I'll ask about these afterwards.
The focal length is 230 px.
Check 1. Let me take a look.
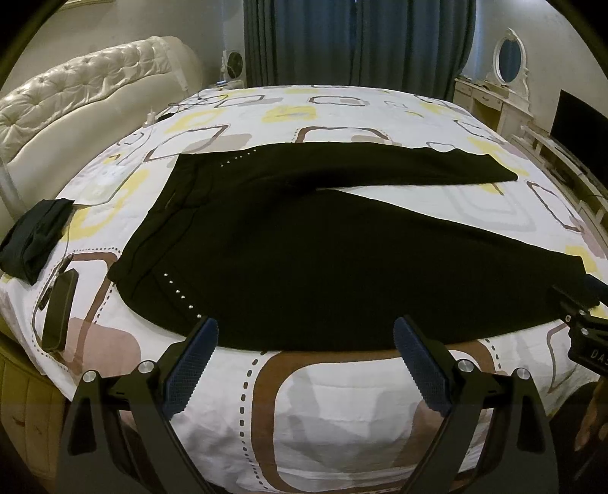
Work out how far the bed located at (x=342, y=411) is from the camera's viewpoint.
~152 mm.
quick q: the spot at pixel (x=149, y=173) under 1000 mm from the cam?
Yes.
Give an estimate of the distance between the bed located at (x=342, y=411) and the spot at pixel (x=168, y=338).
~177 mm.
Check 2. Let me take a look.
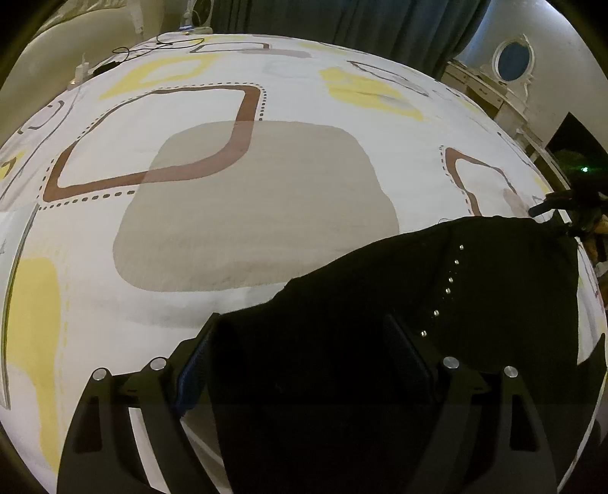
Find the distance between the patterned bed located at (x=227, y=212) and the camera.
~132 mm.
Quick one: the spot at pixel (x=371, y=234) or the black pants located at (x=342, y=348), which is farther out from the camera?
The spot at pixel (x=371, y=234).
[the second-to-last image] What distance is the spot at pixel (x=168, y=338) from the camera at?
~191 mm.
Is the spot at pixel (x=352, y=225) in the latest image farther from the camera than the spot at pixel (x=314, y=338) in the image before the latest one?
No.
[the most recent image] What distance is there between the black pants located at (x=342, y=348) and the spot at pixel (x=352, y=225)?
~79 mm.
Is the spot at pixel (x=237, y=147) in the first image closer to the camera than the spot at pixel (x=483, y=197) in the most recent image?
No.
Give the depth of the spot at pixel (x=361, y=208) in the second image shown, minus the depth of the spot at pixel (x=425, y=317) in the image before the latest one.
-46 mm.
